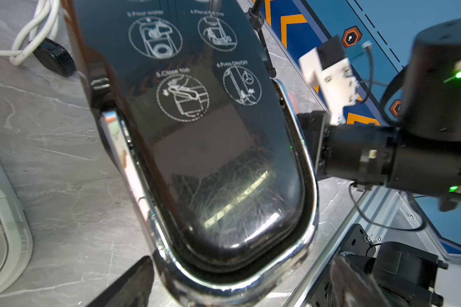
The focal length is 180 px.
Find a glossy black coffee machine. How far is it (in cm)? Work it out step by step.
Location: (199, 131)
Edge pixels: (118, 170), (287, 98)
Size in pixels = sqrt((287 - 118)^2 + (170 - 98)^2) = 184 px
Real size: about 9.2 cm
Depth = focal length * real size / size in pixels = 180 * 9.2 / 184 = 9.0 cm
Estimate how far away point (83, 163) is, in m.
0.260
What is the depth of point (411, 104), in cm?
14.7
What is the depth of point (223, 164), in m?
0.083
